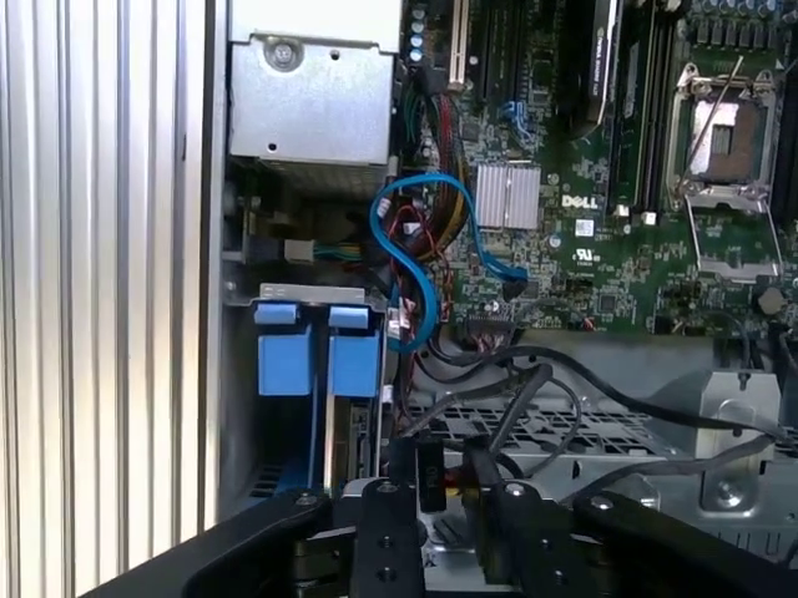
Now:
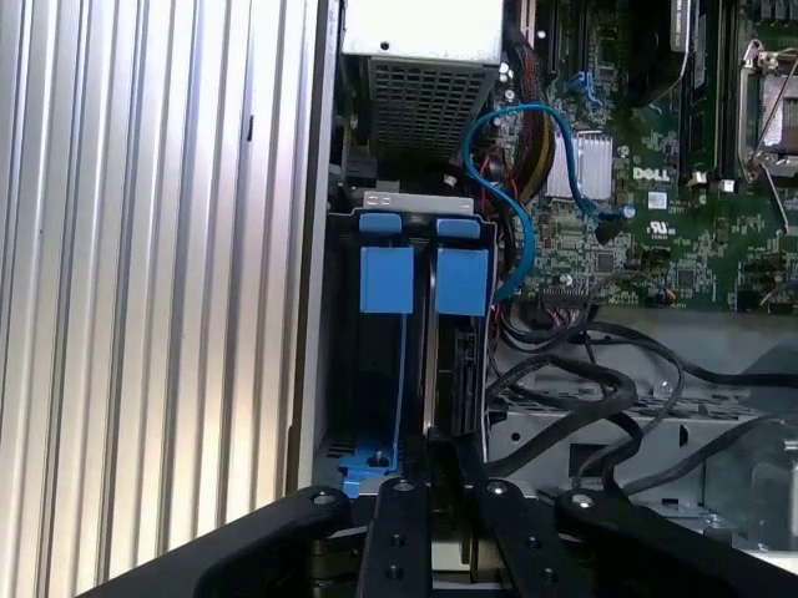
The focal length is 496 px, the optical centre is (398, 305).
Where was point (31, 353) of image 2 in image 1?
out of view
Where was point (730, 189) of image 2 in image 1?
[651, 222]
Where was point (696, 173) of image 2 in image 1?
[619, 206]
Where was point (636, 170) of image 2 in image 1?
[565, 197]
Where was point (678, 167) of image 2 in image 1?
[607, 195]
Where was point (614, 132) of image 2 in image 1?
[544, 160]
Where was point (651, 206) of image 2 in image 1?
[578, 233]
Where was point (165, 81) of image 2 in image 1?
[92, 102]
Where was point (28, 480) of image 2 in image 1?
out of view
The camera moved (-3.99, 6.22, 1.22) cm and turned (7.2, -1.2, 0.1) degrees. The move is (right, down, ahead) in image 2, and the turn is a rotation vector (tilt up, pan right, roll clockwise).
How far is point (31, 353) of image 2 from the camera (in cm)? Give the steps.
Match in image 1: out of view, so can't triangulate
Estimated depth ≈ 33.0 cm
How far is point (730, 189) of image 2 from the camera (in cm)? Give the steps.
Match in image 1: (651, 222)
Lens distortion: small
Without the rotation = (651, 222) rotated by (-7.2, 1.2, -0.1) degrees = (661, 284)
Disparity in y = 284 − 189 = 95 px
Pixels from centre = 284 − 305 = -21 px
Depth = (focal length × move down − pixels from centre × move ahead) ÷ disparity = (496 × 6.22 − (-21) × 1.22) ÷ 95 = (3085.12 − (-25.62)) ÷ 95 = 3110.74 ÷ 95 = 32.7 cm
